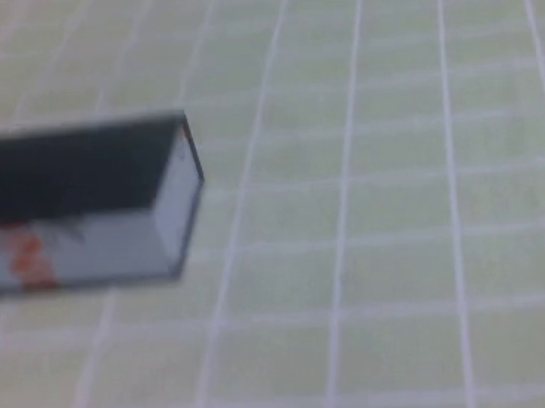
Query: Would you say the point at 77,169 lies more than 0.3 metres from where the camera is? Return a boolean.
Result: True
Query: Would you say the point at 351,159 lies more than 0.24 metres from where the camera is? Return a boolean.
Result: True
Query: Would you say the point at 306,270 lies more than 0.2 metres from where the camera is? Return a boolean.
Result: True
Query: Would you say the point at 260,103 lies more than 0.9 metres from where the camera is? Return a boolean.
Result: False
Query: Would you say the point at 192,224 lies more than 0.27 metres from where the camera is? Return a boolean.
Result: True
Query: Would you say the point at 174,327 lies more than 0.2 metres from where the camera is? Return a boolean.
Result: True
